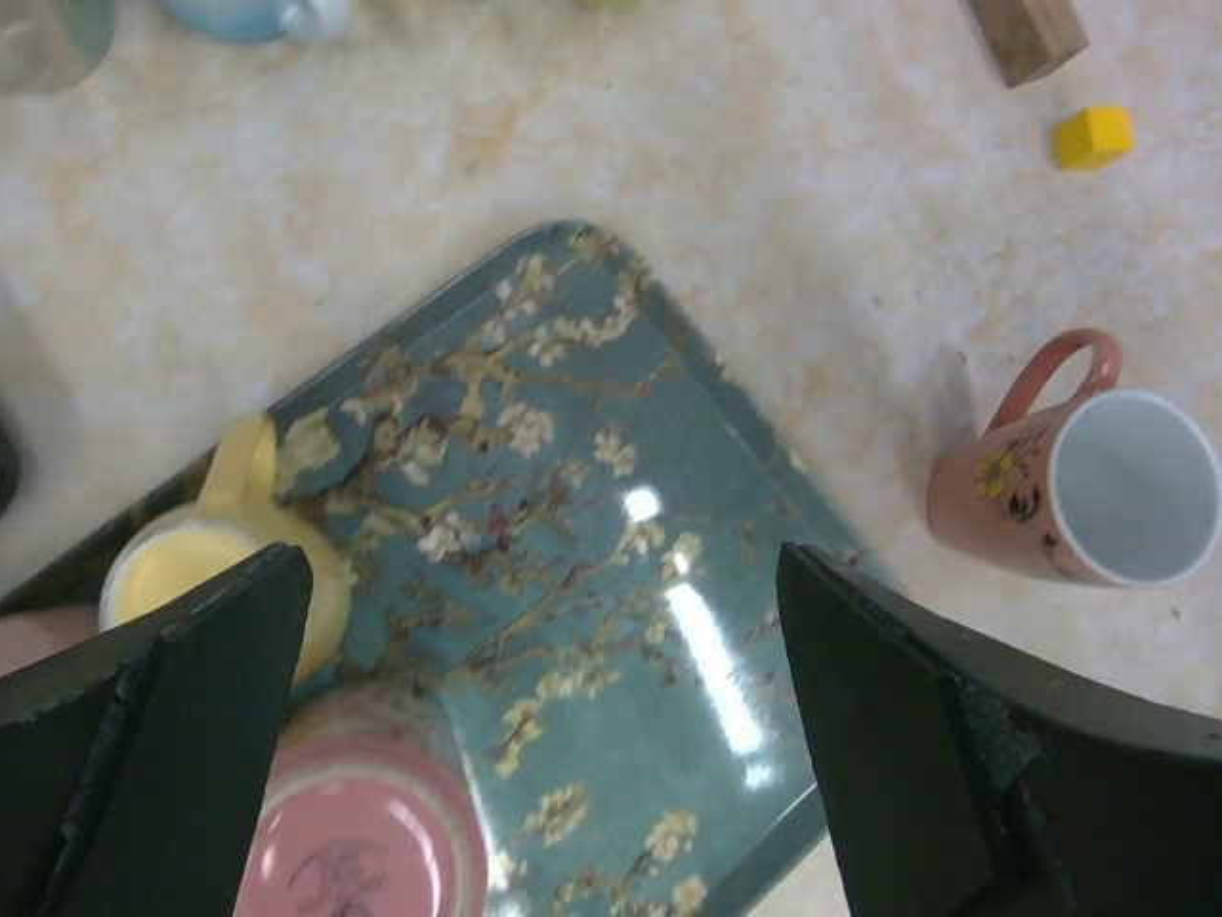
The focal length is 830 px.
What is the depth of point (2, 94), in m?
0.376
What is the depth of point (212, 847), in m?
0.106
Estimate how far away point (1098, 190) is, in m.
0.471
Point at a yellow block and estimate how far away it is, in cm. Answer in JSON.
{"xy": [1096, 132], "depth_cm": 44.5}
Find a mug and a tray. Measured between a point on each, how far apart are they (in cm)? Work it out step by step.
Mug: pixel (1114, 495), depth ≈ 37.0 cm
Tray: pixel (558, 491), depth ≈ 39.0 cm
Gap in the image plane ≈ 25.1 cm
Depth gap = 39.0 − 37.0 = 2.0 cm
Straight-line distance = √(gap in the image plane² + depth gap²) = √(25.1² + 2.0²) = 25.2 cm
